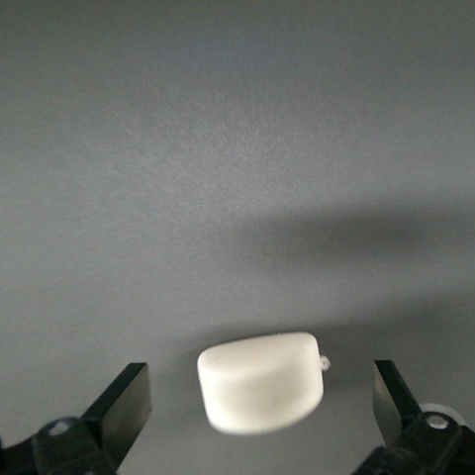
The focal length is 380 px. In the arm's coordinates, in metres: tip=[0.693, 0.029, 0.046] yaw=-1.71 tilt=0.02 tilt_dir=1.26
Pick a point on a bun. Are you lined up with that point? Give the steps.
Bun: pixel (260, 383)
Going straight down, the gripper lands at: (266, 368)
Error right in the picture ≈ -0.003 m
Error up in the picture ≈ -0.006 m
Picture right, in the arm's axes = (cos(yaw), sin(yaw)) = (cos(-1.71), sin(-1.71)) = (-0.139, -0.990)
Picture up, in the arm's axes = (-sin(yaw), cos(yaw)) = (0.990, -0.139)
Move = error right × picture right + error up × picture up = -0.003 × (-0.139, -0.990) + (-0.006) × (0.990, -0.139) = (-0.006, 0.004) m
Goal = tip + move = (0.693, 0.029) + (-0.006, 0.004) = (0.687, 0.033) m
Length of the move = √((-0.006)² + 0.004²) = 0.007 m
Lined up (within 0.02 m)? 0.007 < 0.02, so yes
